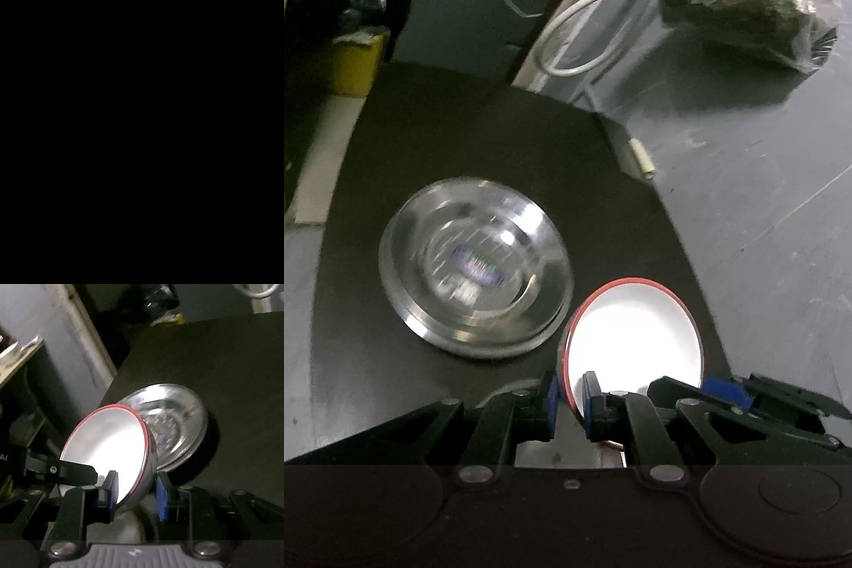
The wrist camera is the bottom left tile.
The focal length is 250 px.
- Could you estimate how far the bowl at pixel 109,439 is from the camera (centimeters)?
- 18 centimeters
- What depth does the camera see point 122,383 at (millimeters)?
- 501 millimeters
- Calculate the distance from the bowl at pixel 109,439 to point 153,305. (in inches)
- 68 inches
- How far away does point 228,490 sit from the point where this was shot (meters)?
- 0.25 meters
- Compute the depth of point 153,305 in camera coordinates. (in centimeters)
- 165 centimeters
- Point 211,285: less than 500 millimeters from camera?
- Nope
